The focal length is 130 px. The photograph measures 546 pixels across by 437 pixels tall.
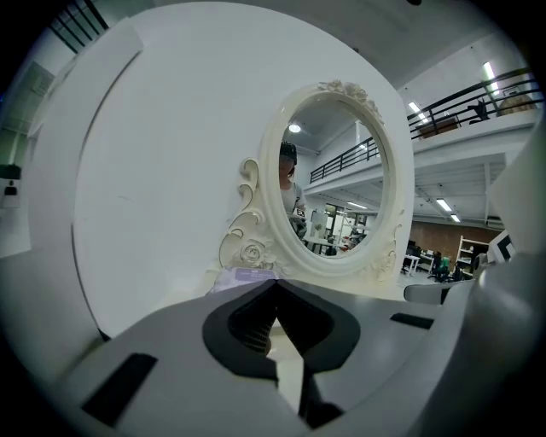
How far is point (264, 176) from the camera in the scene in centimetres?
30.1

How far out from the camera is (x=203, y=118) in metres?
0.28

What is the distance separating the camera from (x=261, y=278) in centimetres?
24.7

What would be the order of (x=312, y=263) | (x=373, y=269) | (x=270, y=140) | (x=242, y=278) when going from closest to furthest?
(x=242, y=278), (x=270, y=140), (x=312, y=263), (x=373, y=269)

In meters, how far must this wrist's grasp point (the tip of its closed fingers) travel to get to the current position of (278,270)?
0.24

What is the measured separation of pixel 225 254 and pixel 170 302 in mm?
216

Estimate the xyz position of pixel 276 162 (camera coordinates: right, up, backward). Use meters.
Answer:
(0.007, 0.137, -0.304)

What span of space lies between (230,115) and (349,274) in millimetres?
599

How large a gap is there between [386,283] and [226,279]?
23.87 inches

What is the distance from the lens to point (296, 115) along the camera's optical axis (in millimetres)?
317

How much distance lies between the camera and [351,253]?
0.40 m

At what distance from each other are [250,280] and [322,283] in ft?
0.81

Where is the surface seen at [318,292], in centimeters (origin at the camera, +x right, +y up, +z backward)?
(3.2, -5.3, -8.2)

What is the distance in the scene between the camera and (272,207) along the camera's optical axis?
0.31 metres

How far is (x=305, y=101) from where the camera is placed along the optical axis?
0.996 ft

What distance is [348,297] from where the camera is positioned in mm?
70

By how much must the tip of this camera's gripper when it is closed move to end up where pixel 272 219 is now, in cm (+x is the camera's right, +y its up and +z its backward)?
(-1.1, 4.9, -20.1)

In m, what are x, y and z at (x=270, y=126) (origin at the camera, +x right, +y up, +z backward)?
(-0.010, 0.237, -0.294)

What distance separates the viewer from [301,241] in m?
0.33

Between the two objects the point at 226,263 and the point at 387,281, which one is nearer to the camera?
the point at 226,263

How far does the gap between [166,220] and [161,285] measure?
213 mm

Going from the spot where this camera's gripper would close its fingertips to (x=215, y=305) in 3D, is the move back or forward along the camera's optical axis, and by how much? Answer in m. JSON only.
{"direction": "back", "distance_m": 0.045}

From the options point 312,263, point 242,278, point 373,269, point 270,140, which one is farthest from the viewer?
point 373,269

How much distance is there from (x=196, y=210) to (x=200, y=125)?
0.778ft

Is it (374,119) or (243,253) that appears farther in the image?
(374,119)

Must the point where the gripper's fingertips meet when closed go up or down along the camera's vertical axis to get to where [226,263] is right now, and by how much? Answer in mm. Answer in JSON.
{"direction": "down", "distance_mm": 60}

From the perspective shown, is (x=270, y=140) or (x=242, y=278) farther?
(x=270, y=140)
